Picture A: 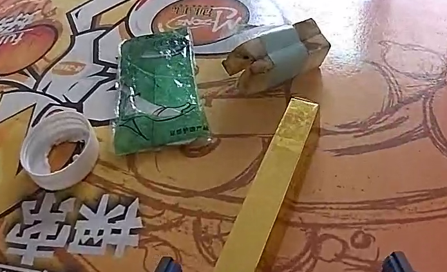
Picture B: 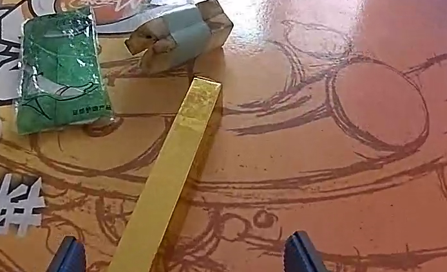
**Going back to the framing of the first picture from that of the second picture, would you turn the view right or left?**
Left.

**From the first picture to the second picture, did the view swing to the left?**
No.

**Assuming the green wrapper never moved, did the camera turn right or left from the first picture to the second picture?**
Right.

